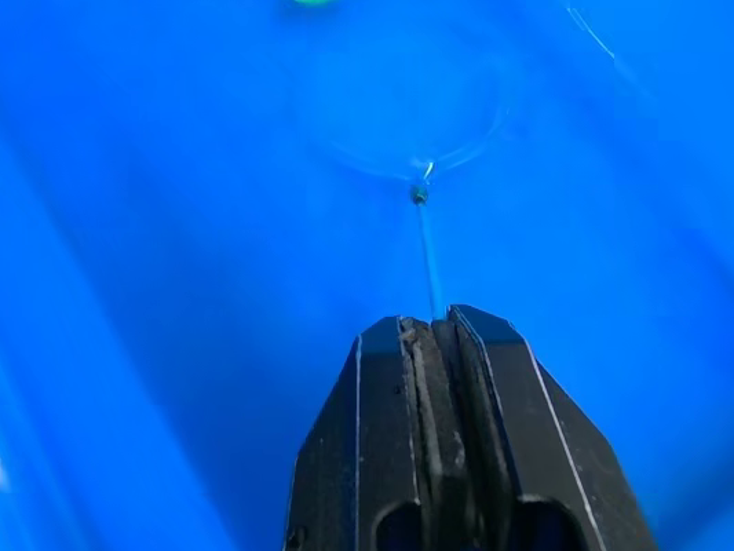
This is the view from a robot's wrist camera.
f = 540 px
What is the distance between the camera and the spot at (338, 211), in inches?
5.9 inches.
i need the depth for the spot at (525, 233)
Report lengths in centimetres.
15.0 centimetres.
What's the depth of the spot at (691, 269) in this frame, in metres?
0.150 metres.
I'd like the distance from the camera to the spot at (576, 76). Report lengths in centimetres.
17.0 centimetres.
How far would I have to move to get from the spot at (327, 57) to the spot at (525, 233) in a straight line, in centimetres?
8.3 centimetres.
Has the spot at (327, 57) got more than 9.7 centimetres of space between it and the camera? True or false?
True.
